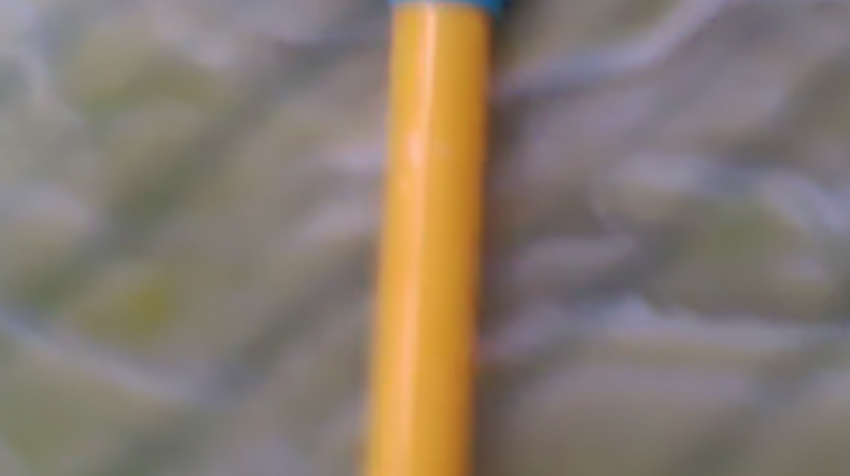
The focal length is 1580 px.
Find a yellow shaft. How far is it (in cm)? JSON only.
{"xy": [435, 127], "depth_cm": 31.2}
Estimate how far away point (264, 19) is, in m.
0.33
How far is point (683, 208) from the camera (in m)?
0.33
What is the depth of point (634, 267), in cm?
33.0
